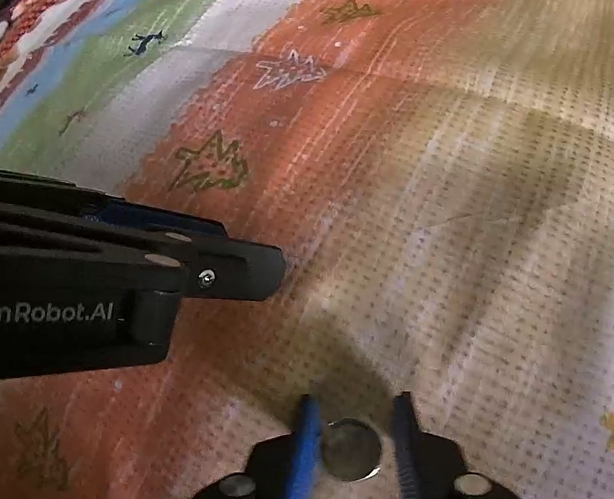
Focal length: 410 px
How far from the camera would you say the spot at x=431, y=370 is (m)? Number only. 0.117
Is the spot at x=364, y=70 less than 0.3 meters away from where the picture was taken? Yes
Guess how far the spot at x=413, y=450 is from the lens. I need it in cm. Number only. 8.6
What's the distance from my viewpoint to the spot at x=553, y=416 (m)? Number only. 0.101
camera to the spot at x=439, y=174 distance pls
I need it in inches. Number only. 5.9
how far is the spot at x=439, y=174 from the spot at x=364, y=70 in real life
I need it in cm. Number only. 7.6
